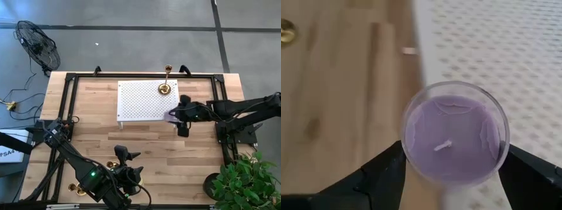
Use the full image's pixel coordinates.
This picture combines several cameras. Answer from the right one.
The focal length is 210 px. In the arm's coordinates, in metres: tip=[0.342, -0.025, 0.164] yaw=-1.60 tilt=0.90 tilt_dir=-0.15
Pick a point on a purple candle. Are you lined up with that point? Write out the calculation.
Purple candle: pixel (455, 140)
Going straight down, the gripper lands at: (455, 148)
Gap right in the picture ~ -0.003 m
Gap up in the picture ~ 0.000 m
Picture right, in the arm's axes = (cos(yaw), sin(yaw)) = (cos(-1.60), sin(-1.60)) = (-0.029, -1.000)
Picture up, in the arm's axes = (-sin(yaw), cos(yaw)) = (1.000, -0.029)
Move = gap right * picture right + gap up * picture up = -0.003 * (-0.029, -1.000) + 0.000 * (1.000, -0.029) = (0.000, 0.003) m
Goal = tip + move = (0.342, -0.025) + (0.000, 0.003) = (0.342, -0.022) m
Length of the move = sqrt(0.000**2 + 0.003**2) = 0.003 m
Lined up (within 0.02 m)? 0.003 < 0.02, so yes
